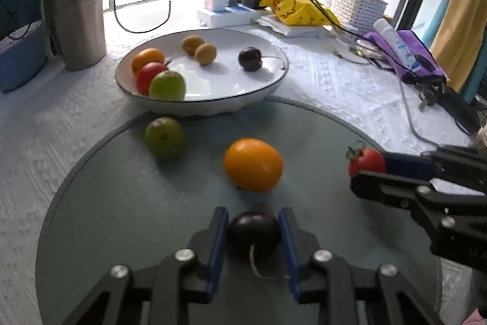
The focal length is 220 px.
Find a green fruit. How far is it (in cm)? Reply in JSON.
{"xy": [165, 138], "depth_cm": 13.5}
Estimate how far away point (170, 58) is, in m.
0.23
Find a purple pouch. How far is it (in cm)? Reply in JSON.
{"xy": [410, 39], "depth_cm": 37.1}
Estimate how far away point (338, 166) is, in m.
0.17
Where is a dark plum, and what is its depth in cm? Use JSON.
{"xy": [250, 58], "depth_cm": 21.3}
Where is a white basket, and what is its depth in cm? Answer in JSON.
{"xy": [357, 5], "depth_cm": 32.8}
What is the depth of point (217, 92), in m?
0.20
